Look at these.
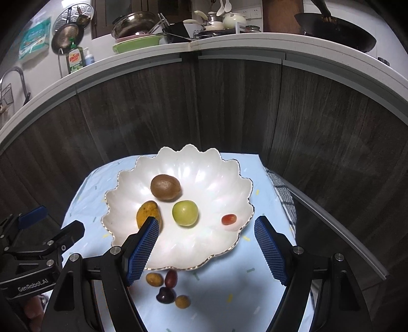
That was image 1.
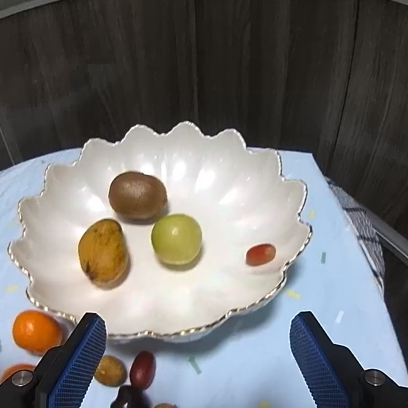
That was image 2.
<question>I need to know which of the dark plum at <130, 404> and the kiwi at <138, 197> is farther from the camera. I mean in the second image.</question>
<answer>the kiwi</answer>
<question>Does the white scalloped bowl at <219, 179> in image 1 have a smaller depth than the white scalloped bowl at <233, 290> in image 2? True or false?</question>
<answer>false</answer>
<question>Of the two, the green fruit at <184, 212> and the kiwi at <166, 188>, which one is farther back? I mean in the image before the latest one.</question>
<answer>the kiwi</answer>
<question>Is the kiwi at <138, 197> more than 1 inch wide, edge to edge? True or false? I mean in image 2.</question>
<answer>true</answer>
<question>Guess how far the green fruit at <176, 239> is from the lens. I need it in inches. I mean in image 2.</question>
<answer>10.4 inches</answer>
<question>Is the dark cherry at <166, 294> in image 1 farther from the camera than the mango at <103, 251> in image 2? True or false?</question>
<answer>false</answer>
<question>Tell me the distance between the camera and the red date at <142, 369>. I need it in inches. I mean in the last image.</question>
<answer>8.5 inches</answer>
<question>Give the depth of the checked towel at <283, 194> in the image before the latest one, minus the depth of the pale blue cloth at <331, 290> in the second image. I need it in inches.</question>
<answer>2.4 inches</answer>
